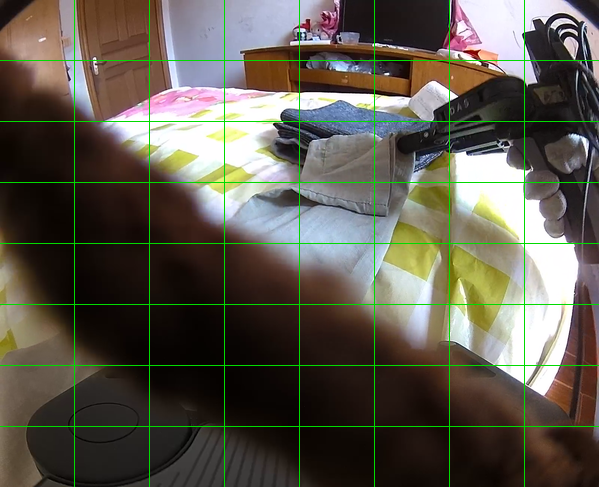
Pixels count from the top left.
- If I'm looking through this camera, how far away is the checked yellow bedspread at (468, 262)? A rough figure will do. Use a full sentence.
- The camera sees the checked yellow bedspread at (468, 262) at a depth of 20 centimetres.
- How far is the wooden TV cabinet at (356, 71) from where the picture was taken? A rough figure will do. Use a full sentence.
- From the lens, the wooden TV cabinet at (356, 71) is about 104 centimetres away.
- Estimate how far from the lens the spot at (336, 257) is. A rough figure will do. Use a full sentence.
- The spot at (336, 257) is at a depth of 19 centimetres.
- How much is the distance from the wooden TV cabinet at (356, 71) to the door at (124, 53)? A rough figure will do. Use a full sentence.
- The distance of the wooden TV cabinet at (356, 71) from the door at (124, 53) is about 237 centimetres.
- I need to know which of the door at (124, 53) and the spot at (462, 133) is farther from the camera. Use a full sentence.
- Between the door at (124, 53) and the spot at (462, 133), the greater distance from the camera belongs to the door at (124, 53).
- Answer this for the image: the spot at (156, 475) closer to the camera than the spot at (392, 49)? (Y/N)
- Y
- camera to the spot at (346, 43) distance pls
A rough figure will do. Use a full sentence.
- From where the picture was taken, the spot at (346, 43) is about 115 centimetres away.
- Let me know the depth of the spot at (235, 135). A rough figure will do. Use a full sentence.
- The spot at (235, 135) appears at a camera distance of 43 centimetres.
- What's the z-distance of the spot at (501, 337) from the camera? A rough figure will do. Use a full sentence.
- The estimated depth of the spot at (501, 337) from the camera is 16 centimetres.
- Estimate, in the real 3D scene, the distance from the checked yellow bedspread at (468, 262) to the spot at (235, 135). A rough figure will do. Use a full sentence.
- The straight-line distance between the checked yellow bedspread at (468, 262) and the spot at (235, 135) is 40 centimetres.
